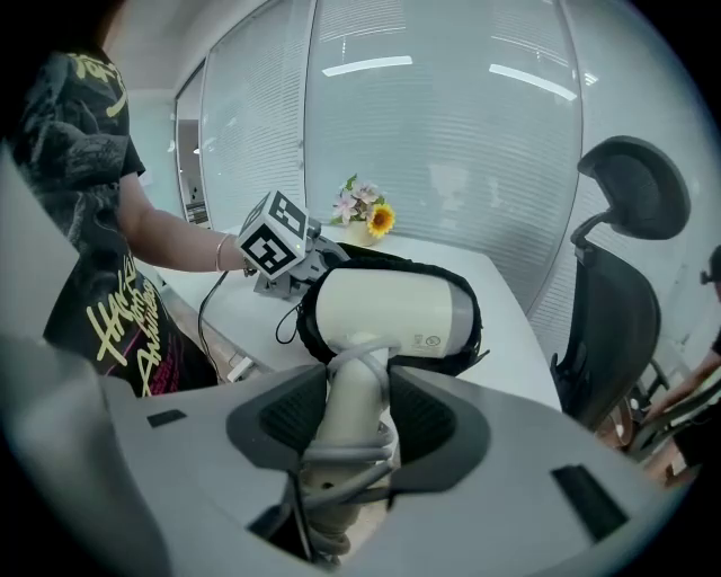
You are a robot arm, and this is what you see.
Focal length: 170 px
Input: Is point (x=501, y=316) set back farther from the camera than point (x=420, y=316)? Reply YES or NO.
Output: YES
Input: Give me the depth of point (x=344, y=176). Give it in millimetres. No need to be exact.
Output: 629 millimetres
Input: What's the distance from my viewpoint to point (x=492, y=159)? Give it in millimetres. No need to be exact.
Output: 407 millimetres
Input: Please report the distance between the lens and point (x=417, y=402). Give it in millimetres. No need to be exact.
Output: 78 millimetres
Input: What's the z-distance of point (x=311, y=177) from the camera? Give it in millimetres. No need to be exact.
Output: 673 millimetres
